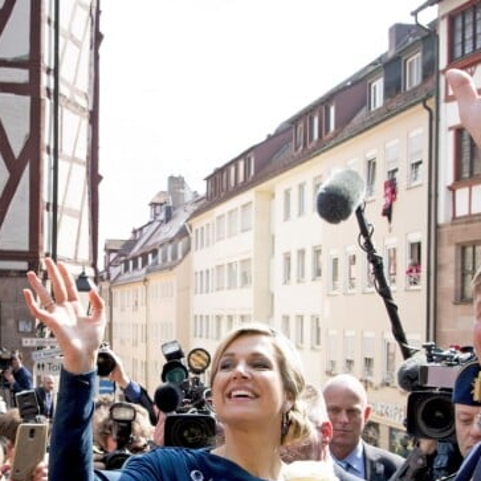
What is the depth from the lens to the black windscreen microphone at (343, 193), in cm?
485.5
